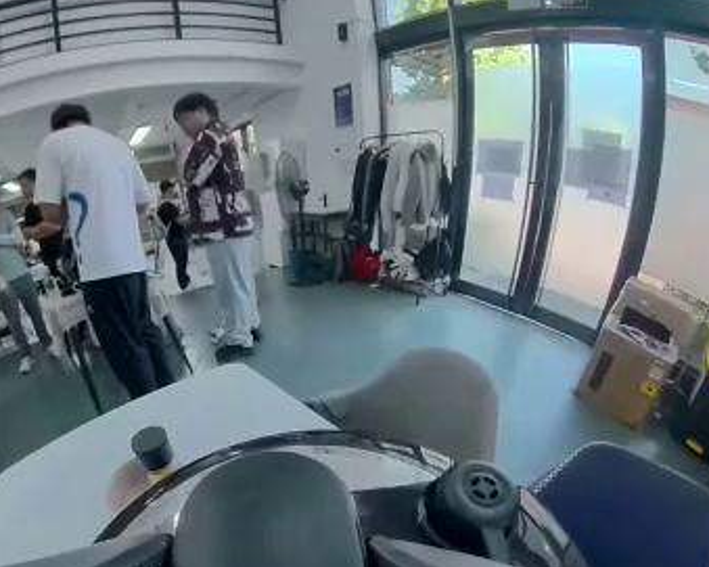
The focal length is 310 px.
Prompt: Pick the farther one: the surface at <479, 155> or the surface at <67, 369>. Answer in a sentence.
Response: Seen from the camera, of the surface at <479, 155> and the surface at <67, 369> the further one is the surface at <479, 155>.

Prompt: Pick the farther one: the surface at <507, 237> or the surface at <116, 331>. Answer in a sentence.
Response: Seen from the camera, of the surface at <507, 237> and the surface at <116, 331> the further one is the surface at <507, 237>.

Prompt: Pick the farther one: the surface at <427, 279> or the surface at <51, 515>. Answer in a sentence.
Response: Seen from the camera, of the surface at <427, 279> and the surface at <51, 515> the further one is the surface at <427, 279>.

